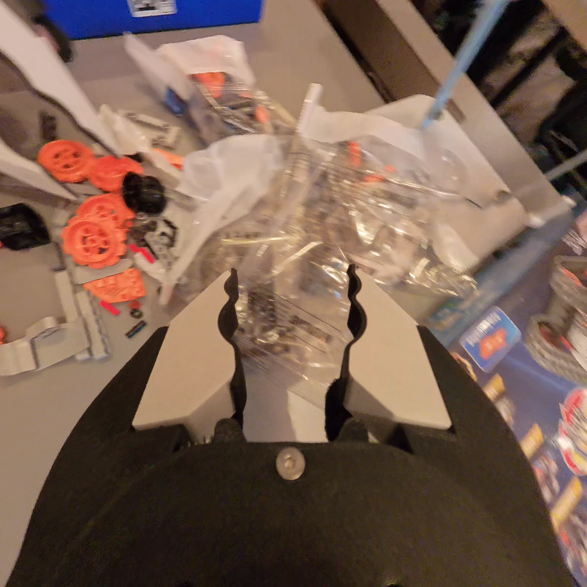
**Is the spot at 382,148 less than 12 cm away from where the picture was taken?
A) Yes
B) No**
B

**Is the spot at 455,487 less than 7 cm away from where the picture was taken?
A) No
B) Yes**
B

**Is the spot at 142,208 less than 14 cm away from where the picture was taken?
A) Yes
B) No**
B

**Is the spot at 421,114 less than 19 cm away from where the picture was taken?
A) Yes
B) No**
B

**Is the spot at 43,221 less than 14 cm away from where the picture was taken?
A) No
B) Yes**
A

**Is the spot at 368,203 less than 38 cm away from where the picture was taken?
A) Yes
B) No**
A

